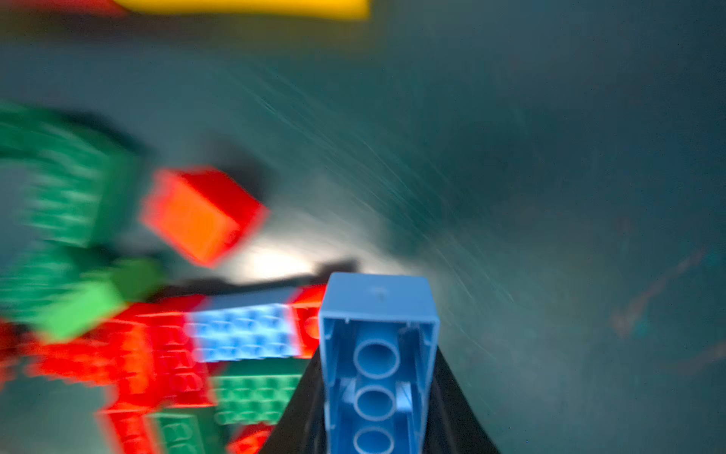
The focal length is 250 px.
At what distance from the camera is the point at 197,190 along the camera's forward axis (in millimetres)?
125

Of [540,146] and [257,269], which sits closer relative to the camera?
[540,146]

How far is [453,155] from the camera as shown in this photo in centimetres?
14.0

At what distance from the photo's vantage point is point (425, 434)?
2.36 inches

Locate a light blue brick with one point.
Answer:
(377, 353)

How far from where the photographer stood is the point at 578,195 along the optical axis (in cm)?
13.5

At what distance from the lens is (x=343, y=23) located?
13.6cm

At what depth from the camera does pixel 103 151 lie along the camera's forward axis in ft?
0.486

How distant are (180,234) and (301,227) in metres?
0.063

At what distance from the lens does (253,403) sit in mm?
159

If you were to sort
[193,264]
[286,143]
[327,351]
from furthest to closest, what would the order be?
[193,264] > [286,143] > [327,351]

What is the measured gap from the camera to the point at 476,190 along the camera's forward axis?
5.59 inches

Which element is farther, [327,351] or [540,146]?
[540,146]

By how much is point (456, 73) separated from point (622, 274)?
0.136m

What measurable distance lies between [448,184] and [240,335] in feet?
0.481

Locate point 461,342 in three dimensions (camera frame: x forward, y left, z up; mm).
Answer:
(159, -61, -77)

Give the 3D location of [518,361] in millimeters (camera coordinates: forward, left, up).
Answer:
(156, -95, -86)

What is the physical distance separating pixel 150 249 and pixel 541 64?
26.2 cm
